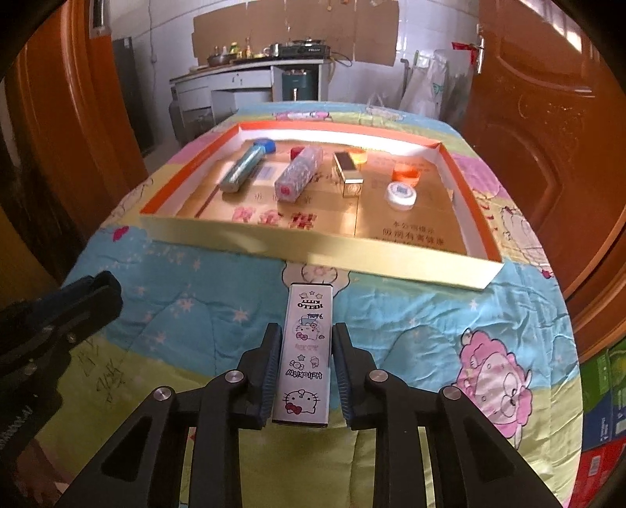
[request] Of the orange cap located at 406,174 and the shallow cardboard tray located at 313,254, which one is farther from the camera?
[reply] The orange cap is deeper.
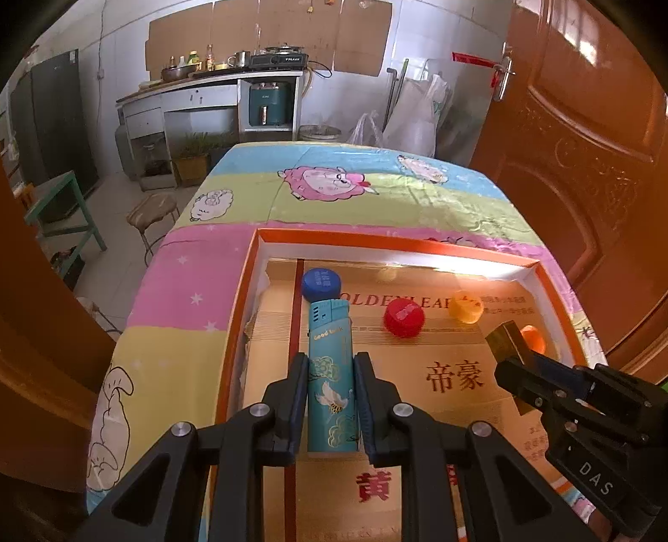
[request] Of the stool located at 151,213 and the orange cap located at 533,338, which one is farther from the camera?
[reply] The stool is deeper.
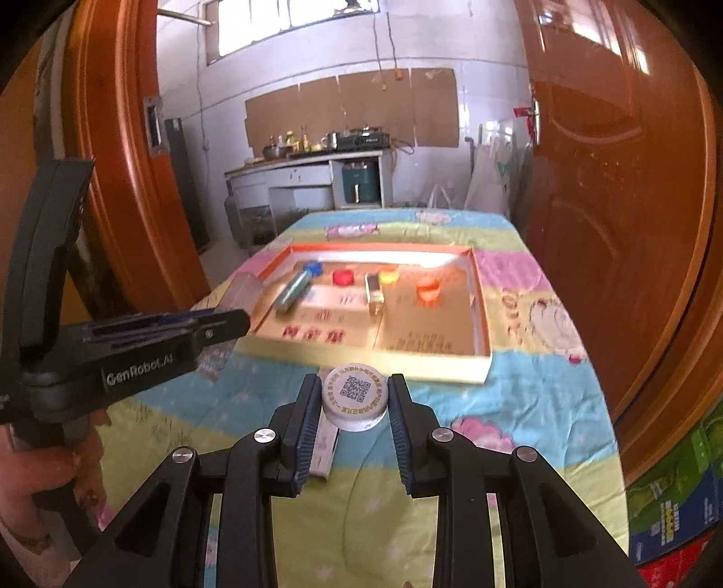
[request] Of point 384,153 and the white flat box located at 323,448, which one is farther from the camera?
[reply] Point 384,153 is deeper.
